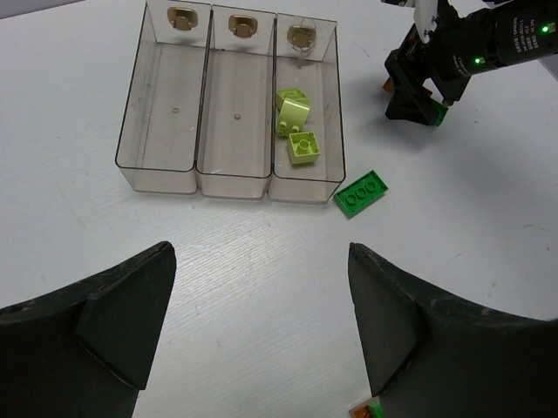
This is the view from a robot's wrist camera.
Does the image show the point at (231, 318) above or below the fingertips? below
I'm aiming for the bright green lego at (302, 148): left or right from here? right
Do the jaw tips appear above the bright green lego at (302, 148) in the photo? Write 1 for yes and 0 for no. 0
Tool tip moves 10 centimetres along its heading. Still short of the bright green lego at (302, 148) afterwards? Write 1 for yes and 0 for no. 1
